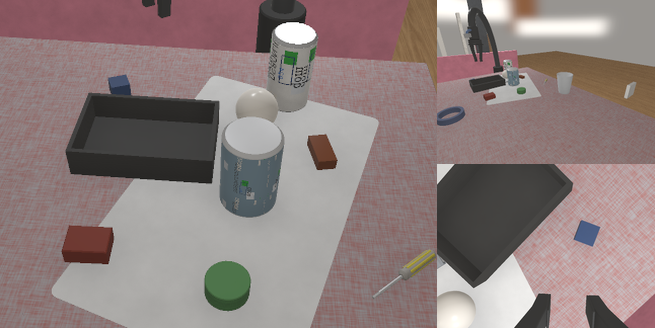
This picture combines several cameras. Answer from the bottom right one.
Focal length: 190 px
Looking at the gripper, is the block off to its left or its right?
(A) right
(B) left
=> A
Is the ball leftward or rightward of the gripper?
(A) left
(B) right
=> A
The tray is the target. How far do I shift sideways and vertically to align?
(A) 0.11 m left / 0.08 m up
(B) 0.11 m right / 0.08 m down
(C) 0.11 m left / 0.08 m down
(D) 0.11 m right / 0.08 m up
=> A
